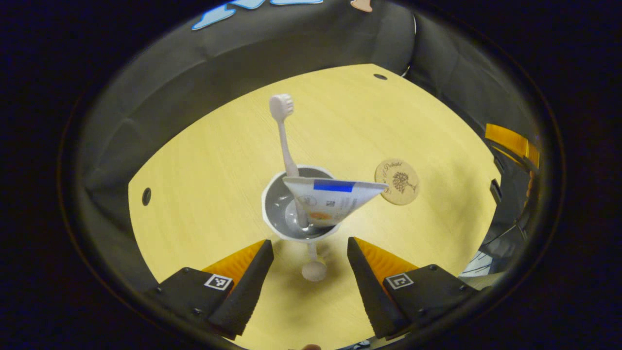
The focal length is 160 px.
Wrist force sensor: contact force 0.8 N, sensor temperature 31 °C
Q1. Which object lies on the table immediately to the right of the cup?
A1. A round wooden coaster

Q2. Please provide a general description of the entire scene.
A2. A two-fingered gripper with orange and black jaws faces a light wooden table. On the table, a cup holds a white toothbrush and a tube with a blue stripe, and a round wooden disc with a dark tree design lies beside it. Dark fabric-like material surrounds the table.

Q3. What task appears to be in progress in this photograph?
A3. Placing toiletries in a cup

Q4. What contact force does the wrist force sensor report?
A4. 0.8 N

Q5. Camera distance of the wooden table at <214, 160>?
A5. The wooden table at <214, 160> is at a depth of 0.298 m.

